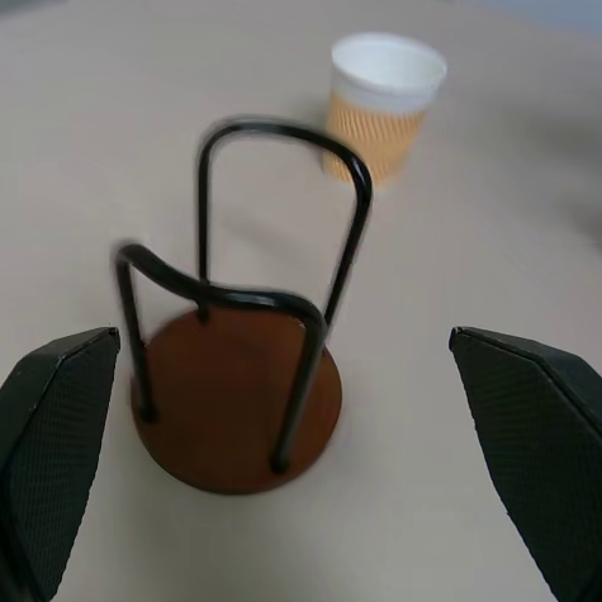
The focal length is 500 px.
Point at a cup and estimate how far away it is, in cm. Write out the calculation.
Pixel: (373, 88)
Opposite edges: (332, 82), (420, 124)
Size in the image = √((420 − 332)² + (124 − 82)²) = 98 px
True size ≈ 6.5 cm
Depth = focal length × true size / size in the image = 500 × 6.5 / 98 = 33.2 cm
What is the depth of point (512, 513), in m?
0.081
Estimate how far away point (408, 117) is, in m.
0.318
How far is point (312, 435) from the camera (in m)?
0.227
